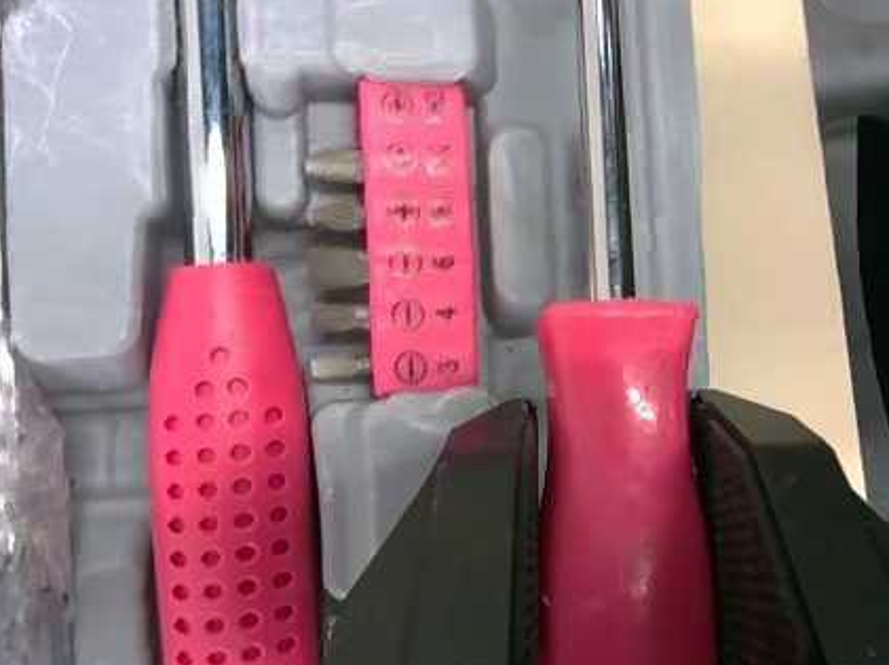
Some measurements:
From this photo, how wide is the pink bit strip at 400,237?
It measures about 0.016 m.
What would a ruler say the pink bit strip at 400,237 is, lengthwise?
I'd say 0.047 m.
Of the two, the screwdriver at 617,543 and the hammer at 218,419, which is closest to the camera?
Pretty sure it's the screwdriver.
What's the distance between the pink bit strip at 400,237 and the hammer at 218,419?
Roughly 0.036 m in a straight line.
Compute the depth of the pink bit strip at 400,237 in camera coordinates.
It's 0.121 m away.
